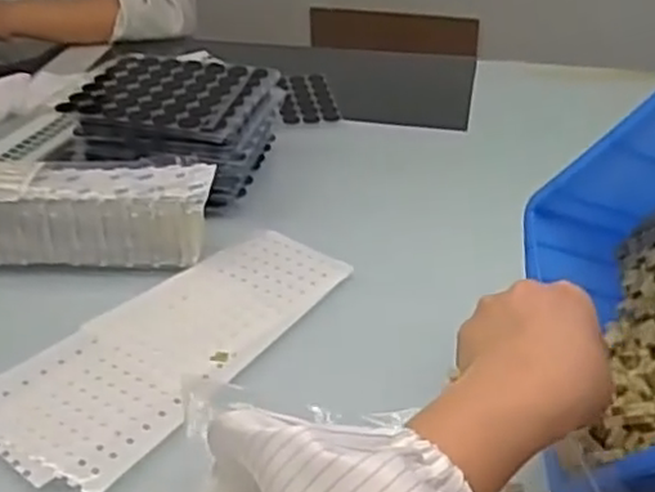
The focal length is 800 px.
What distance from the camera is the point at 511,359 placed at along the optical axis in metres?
0.320

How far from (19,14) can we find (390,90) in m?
0.498

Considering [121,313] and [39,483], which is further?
[121,313]

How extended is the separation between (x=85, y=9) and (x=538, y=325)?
0.959 metres

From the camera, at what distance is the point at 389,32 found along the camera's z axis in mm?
2236

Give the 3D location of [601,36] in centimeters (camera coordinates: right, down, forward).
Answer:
(74.6, -56.8, 219.4)

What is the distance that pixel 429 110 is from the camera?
0.945 m

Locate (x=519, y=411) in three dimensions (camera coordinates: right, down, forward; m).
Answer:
(0.072, 0.062, 0.299)

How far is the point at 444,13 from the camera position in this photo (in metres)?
2.283

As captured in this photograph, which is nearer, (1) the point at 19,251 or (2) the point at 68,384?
(2) the point at 68,384

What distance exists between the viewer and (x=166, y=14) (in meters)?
1.110

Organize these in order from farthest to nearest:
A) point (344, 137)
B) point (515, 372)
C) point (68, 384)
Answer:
point (344, 137) > point (68, 384) > point (515, 372)

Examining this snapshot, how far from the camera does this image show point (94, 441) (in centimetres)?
51.9

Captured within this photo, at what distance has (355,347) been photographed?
57.9 cm

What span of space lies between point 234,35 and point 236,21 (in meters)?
0.037

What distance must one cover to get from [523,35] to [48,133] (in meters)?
1.739

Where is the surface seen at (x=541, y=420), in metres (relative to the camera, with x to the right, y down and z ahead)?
(0.082, 0.067, 0.303)

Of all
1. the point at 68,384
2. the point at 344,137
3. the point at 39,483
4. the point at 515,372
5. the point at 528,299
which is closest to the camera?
the point at 515,372

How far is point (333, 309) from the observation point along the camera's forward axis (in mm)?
634

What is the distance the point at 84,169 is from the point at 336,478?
20.54 inches

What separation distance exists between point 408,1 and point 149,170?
69.25 inches

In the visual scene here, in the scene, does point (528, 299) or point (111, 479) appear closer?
point (528, 299)

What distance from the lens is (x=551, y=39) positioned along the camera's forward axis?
2.248 metres
